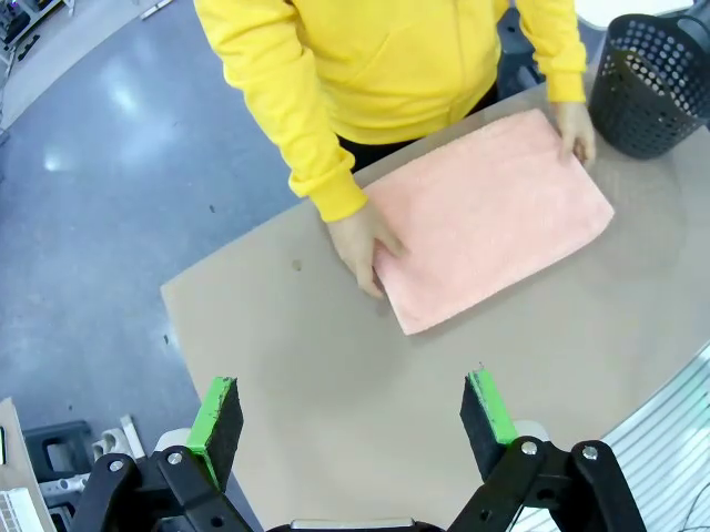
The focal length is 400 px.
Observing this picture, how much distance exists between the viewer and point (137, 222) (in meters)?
1.825

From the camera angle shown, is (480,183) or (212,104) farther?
(212,104)

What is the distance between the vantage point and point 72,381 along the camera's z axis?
1685 mm

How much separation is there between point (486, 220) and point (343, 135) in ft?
1.116

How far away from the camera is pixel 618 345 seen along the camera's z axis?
557 mm

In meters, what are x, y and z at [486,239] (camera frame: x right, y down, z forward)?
(0.207, -0.051, 0.609)

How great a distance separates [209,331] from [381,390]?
1.028ft

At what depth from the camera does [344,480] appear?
1.889 feet

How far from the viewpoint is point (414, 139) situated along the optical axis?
2.429ft

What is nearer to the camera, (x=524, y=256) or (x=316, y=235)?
(x=524, y=256)

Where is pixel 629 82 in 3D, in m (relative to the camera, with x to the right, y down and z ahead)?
(0.428, -0.296, 0.473)

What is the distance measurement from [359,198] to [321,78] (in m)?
0.207

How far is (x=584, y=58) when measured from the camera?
1.695 feet

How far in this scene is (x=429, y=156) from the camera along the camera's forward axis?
26.04 inches

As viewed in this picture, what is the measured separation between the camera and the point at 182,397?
1.570 meters

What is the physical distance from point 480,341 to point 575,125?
15.31 inches

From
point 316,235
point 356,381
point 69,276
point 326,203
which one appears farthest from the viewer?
point 69,276

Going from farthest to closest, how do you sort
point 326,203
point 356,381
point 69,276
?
point 69,276
point 356,381
point 326,203

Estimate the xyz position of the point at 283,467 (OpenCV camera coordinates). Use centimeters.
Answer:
(-11.5, 31.6, 59.5)

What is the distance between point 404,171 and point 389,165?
41mm

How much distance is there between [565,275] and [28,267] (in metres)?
2.710

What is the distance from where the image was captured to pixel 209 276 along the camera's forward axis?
2.284 ft

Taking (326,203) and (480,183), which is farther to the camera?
(480,183)
